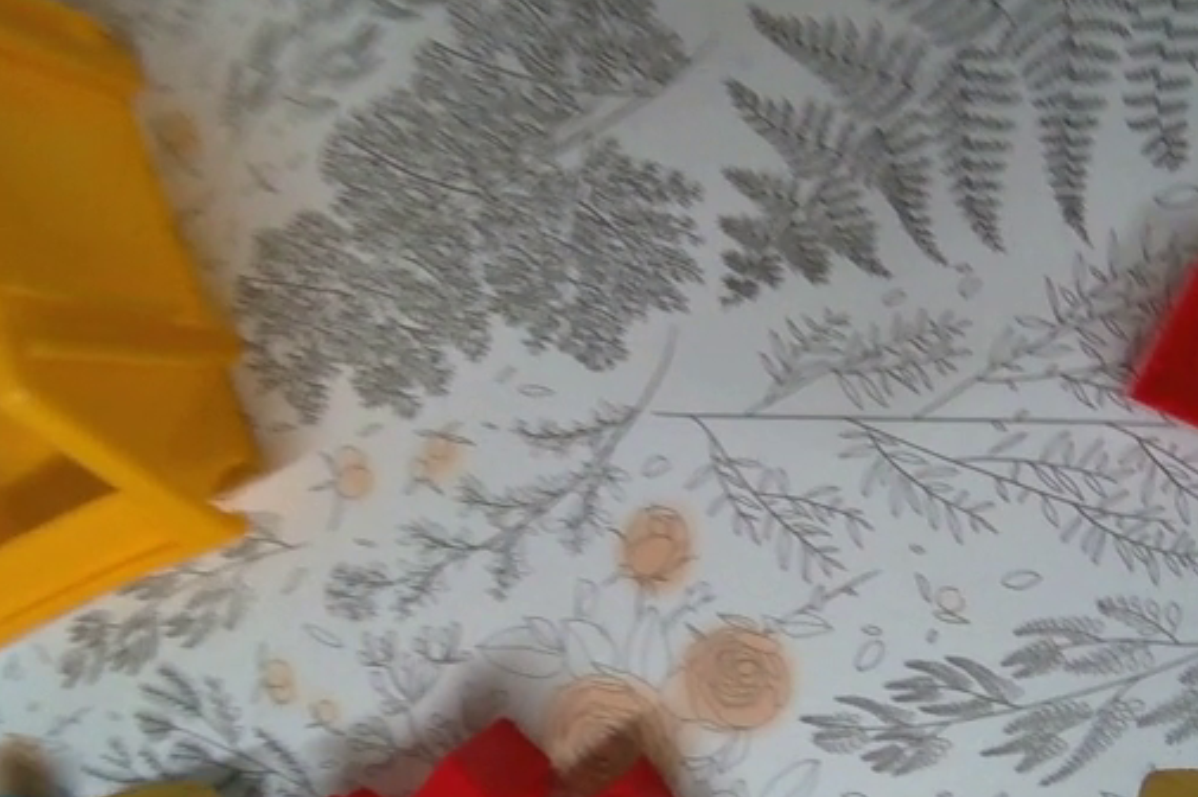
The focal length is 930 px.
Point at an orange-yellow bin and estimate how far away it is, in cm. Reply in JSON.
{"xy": [74, 425], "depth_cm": 21.1}
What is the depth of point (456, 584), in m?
0.258
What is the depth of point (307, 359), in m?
0.269
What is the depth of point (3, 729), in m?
0.317
